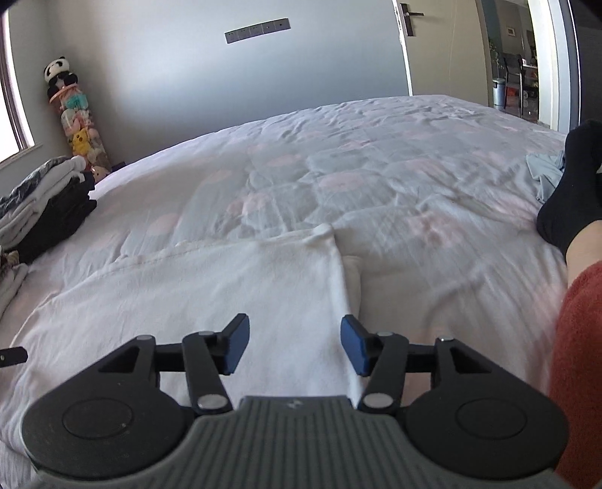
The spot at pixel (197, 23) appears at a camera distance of 53.9 inches.
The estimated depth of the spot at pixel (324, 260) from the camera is 10.9 inches.
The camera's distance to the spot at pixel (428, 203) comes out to 13.3 inches.
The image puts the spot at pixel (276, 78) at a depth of 65.4 inches.
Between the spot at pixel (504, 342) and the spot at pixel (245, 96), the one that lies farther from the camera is the spot at pixel (245, 96).
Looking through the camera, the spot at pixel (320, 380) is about 7.1 inches away.
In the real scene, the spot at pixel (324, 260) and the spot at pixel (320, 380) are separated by 4.9 inches, point to point.
